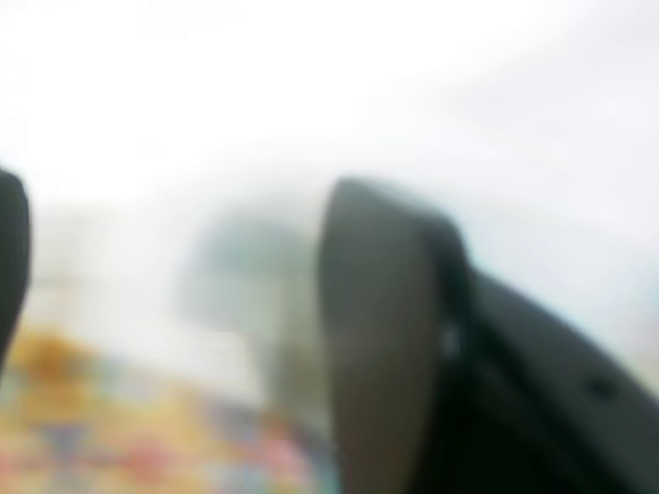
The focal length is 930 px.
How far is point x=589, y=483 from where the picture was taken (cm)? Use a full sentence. In camera coordinates, point x=589, y=483 has a depth of 7.2 centimetres.
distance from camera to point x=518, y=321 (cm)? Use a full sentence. From the lens, point x=518, y=321 is about 9.0 centimetres away.
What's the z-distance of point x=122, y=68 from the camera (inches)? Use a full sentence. In camera coordinates, point x=122, y=68 has a depth of 6.6 inches.
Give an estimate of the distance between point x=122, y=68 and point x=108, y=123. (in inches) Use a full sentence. From point x=122, y=68 to point x=108, y=123 it is 0.4 inches.
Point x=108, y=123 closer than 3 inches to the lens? no
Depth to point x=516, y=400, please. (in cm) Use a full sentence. The distance between the lens and point x=516, y=400 is 8.2 centimetres.
